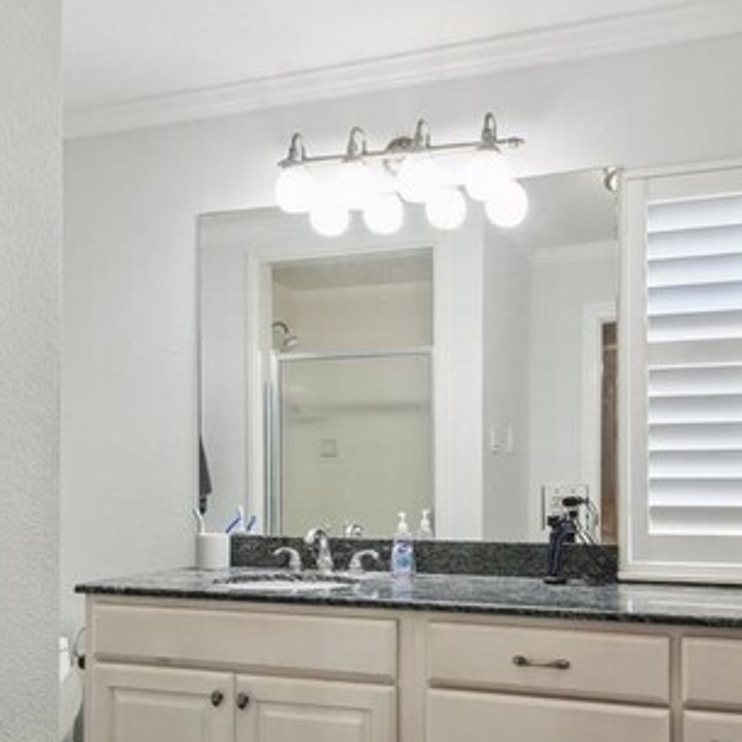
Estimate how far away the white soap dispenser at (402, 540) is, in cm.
249.8
